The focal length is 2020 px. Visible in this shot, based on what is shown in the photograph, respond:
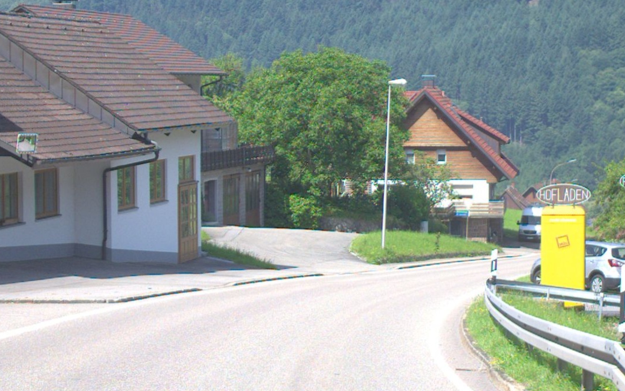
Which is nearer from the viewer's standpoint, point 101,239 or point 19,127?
point 19,127

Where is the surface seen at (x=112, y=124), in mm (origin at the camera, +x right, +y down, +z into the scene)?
(-6110, -2165, 61631)

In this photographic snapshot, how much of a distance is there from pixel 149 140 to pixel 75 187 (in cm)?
327

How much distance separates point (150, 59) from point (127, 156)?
9.98 m

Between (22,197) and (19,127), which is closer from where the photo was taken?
(19,127)

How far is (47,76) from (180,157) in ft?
31.1

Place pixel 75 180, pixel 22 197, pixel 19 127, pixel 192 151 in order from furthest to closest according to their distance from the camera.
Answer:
pixel 192 151 → pixel 75 180 → pixel 22 197 → pixel 19 127

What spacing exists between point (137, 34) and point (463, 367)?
53904 millimetres

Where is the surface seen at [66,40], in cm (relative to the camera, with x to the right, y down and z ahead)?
(-811, -507, 6657)

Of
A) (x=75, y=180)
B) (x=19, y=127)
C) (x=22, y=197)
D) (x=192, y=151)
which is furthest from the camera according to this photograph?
(x=192, y=151)

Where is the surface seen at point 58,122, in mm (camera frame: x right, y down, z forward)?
(-7185, -2053, 57250)

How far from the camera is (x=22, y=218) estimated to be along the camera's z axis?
58.4 m

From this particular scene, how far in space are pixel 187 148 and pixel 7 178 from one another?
15.5 meters

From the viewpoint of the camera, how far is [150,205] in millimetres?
66855

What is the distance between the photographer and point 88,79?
63.5m

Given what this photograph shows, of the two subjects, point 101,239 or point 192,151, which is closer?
point 101,239

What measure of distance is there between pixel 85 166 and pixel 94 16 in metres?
12.2

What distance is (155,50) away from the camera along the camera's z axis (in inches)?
3022

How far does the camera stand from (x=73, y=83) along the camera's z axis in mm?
63560

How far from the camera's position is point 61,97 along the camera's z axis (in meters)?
61.6

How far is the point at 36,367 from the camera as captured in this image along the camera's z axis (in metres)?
21.3

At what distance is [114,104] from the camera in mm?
63500

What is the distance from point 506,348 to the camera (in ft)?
87.8
